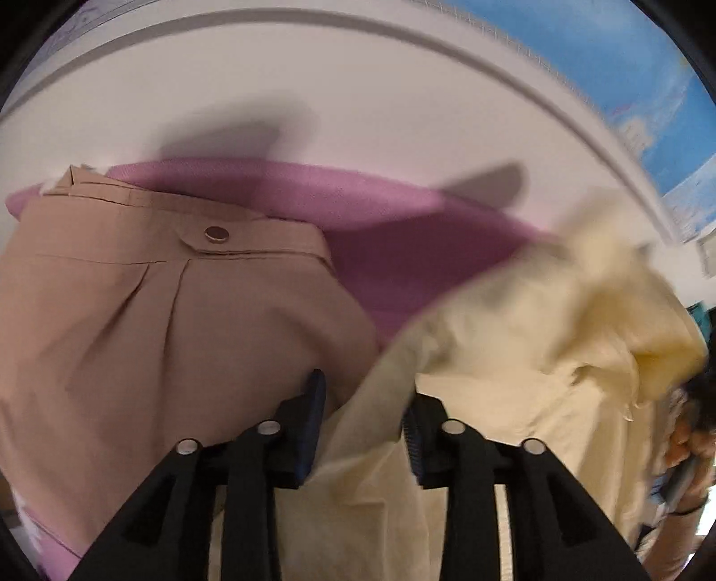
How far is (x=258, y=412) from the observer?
0.310 ft

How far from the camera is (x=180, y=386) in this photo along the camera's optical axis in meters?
0.090

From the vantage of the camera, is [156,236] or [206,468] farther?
[156,236]

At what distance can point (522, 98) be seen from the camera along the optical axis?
0.259 ft

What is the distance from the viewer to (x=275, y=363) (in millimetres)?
107

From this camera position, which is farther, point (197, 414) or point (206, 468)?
point (197, 414)

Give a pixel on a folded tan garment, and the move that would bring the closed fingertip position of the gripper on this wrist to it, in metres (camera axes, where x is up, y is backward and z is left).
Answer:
(156, 335), offset (0.023, 0.038, 0.083)

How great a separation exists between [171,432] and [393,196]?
6.25 inches

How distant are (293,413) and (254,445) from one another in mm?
21

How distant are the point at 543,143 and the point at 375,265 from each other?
0.125 meters

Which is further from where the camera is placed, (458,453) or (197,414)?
(197,414)

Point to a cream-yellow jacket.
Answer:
(537,335)

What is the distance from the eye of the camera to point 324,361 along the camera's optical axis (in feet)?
0.384

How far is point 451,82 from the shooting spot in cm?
8.0

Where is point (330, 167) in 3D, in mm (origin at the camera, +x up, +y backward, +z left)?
(74, -131, 14)

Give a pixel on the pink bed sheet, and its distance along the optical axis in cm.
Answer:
[402, 250], 16.7 cm

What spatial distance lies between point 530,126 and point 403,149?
0.067 m

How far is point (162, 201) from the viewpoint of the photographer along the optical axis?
0.120 m

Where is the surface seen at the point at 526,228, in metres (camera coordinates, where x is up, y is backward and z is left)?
(0.058, -0.167, -0.123)

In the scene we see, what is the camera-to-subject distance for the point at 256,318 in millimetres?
113
